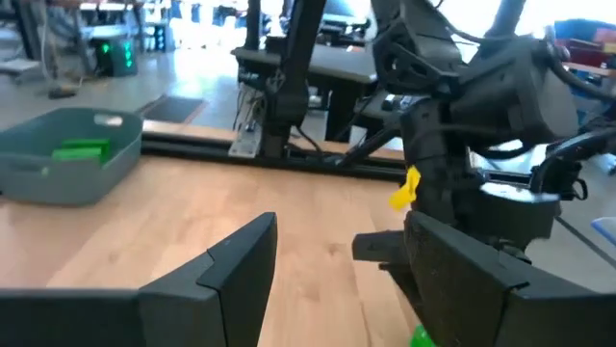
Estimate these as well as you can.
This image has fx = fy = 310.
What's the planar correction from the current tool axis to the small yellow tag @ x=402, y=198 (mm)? 73 mm to the right and 60 mm down.
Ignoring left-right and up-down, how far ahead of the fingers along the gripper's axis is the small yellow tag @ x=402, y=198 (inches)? 6.4 in.
